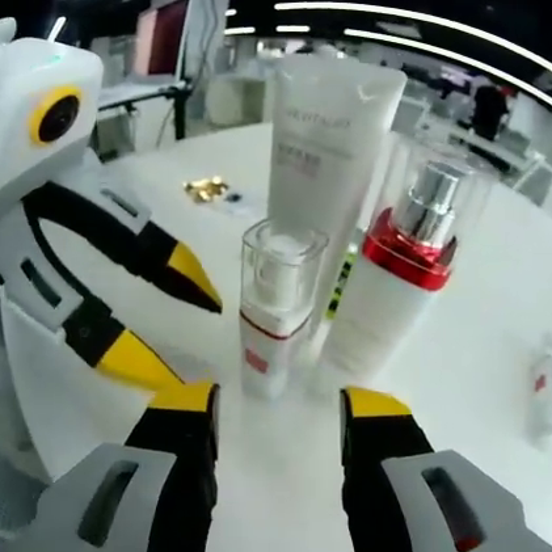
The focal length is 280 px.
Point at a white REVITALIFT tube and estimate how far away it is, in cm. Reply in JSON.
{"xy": [336, 102], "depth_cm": 9.5}
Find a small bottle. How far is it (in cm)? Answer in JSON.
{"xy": [281, 262], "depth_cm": 10.0}
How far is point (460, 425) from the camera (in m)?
0.153
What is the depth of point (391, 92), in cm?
8.1
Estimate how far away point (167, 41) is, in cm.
48.6
